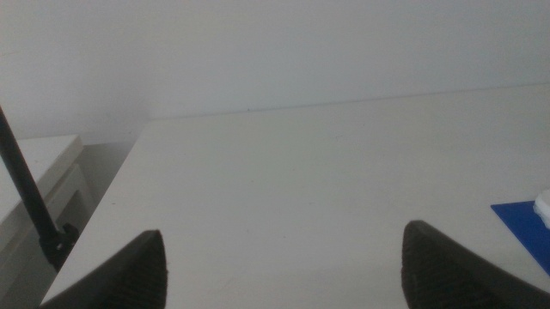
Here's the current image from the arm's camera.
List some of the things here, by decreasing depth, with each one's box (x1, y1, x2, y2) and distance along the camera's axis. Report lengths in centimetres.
black metal pole: [0, 106, 78, 271]; 44.5 cm
blue mat: [491, 201, 550, 276]; 35.6 cm
white round object: [534, 190, 550, 229]; 34.8 cm

